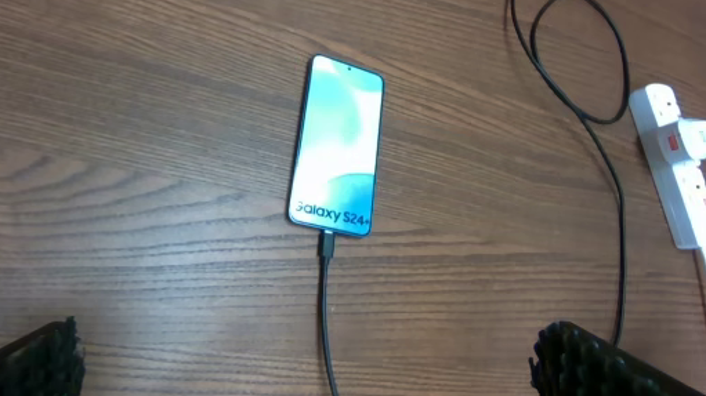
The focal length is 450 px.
Q1. What is the lateral distance, with direction, from the gripper tips to the phone?
Options: left by 3.8 centimeters | right by 3.8 centimeters
A1. right by 3.8 centimeters

Q2. Compute the depth of the phone in camera coordinates.
Options: 58.9 centimeters | 133.5 centimeters | 88.7 centimeters | 39.1 centimeters
A2. 39.1 centimeters

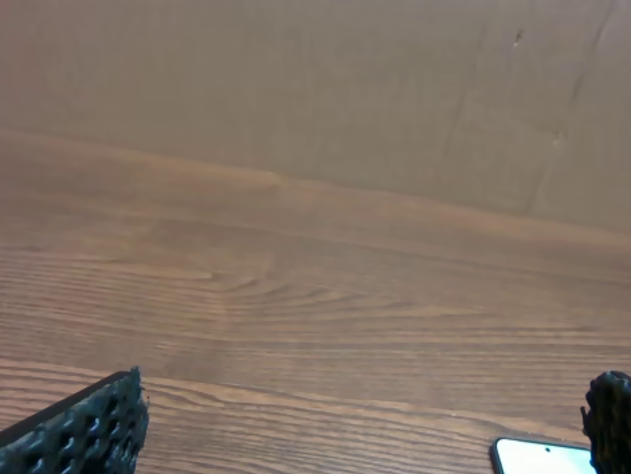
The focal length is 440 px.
Q3. What is the lateral distance, with direction, from the gripper tips to the phone?
Options: left by 11.3 centimeters | right by 11.3 centimeters
A3. right by 11.3 centimeters

Q4. Compute the depth of the phone in camera coordinates.
Options: 27.5 centimeters | 13.9 centimeters
A4. 27.5 centimeters

